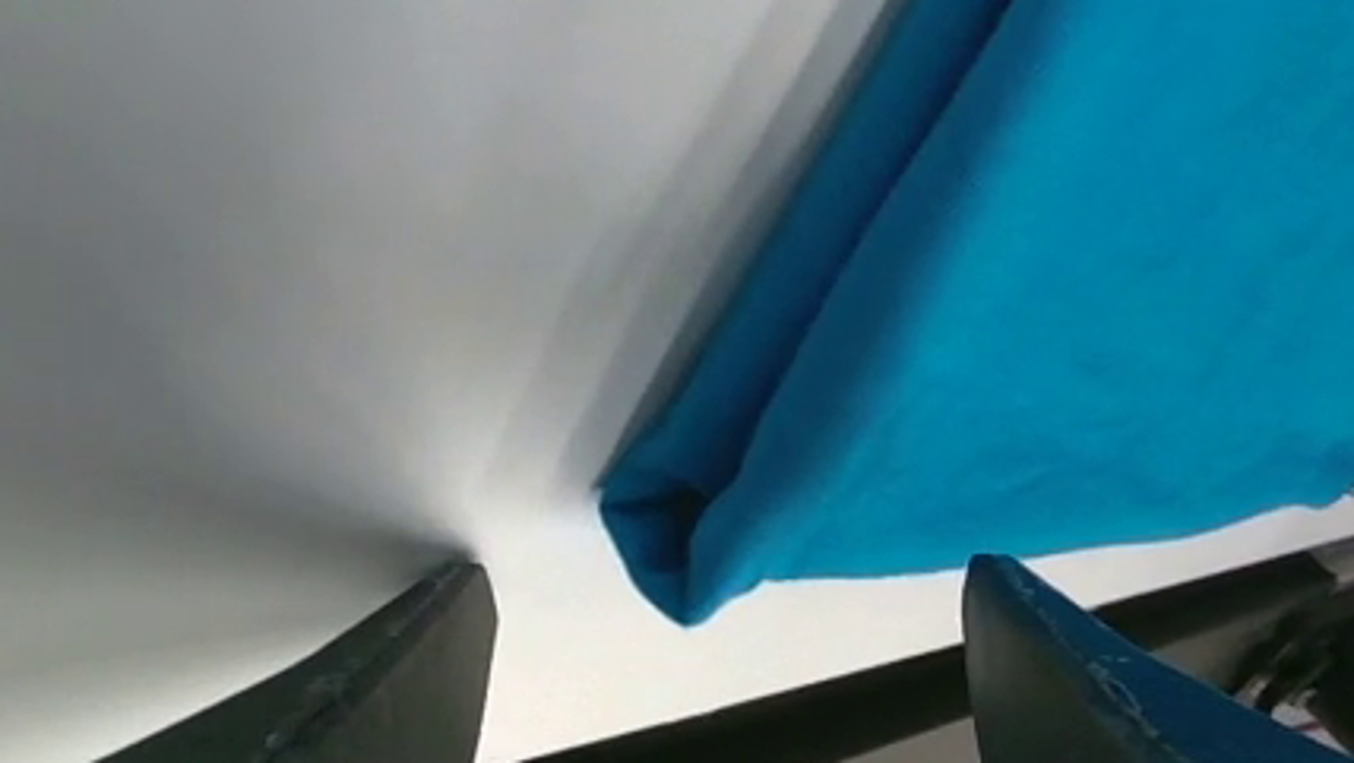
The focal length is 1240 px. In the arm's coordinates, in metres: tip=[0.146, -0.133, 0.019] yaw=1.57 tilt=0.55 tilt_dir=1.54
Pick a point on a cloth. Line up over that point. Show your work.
Cloth: at (1323, 1)
Where the gripper would land: (694, 557)
Offset right in the picture ≈ 0.090 m
Offset up in the picture ≈ 0.044 m
Picture right, in the arm's axes = (cos(yaw), sin(yaw)) = (cos(1.57), sin(1.57)) = (0.001, 1.000)
Picture up, in the arm's axes = (-sin(yaw), cos(yaw)) = (-1.000, 0.001)
Move = offset right × picture right + offset up × picture up = 0.090 × (0.001, 1.000) + 0.044 × (-1.000, 0.001) = (-0.044, 0.090) m
Target = tip + move = (0.146, -0.133) + (-0.044, 0.090) = (0.102, -0.043) m
Distance to move = √((-0.044)² + 0.090²) = 0.100 m
Already lined up (within 0.02 m)? 0.100 ≥ 0.02, so no
